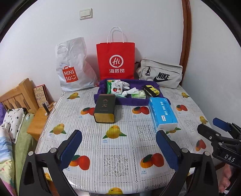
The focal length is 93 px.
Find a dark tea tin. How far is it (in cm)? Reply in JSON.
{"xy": [105, 110], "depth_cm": 34.0}
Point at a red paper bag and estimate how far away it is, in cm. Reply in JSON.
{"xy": [116, 60], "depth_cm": 51.4}
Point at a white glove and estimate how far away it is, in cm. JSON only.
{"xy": [124, 84], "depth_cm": 52.0}
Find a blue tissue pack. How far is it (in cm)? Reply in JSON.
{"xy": [163, 115], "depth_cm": 32.4}
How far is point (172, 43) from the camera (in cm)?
55.3
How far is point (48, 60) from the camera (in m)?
0.526
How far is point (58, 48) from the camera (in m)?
0.340
